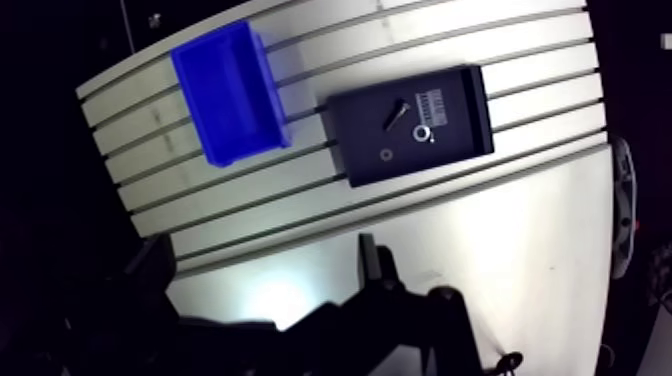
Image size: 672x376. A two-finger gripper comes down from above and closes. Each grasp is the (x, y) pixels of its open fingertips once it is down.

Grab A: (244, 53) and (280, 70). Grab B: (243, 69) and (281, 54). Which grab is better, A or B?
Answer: B

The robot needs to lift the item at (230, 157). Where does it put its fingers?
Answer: [[258, 93], [282, 82]]

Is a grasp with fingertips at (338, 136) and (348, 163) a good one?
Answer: No

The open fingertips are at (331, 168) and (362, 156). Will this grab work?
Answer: Yes

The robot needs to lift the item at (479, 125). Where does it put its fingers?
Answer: [[455, 121], [499, 118]]

